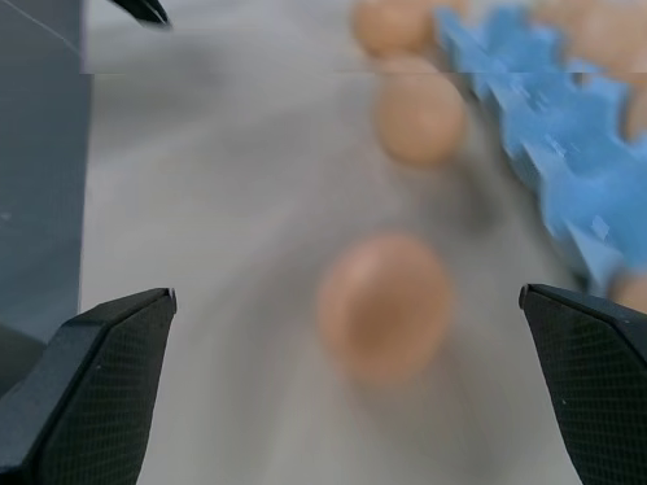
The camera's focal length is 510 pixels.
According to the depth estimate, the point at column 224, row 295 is 18.9 cm from the camera.
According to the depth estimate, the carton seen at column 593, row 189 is 20.4 cm from the camera.
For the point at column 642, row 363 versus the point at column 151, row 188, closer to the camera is the point at column 642, row 363.
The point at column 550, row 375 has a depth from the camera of 9.3 cm.
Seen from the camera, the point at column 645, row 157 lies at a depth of 19.8 cm.
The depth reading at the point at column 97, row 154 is 25.5 cm.
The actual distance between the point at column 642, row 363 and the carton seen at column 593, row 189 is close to 15.6 cm.
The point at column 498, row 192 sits 23.5 cm from the camera.
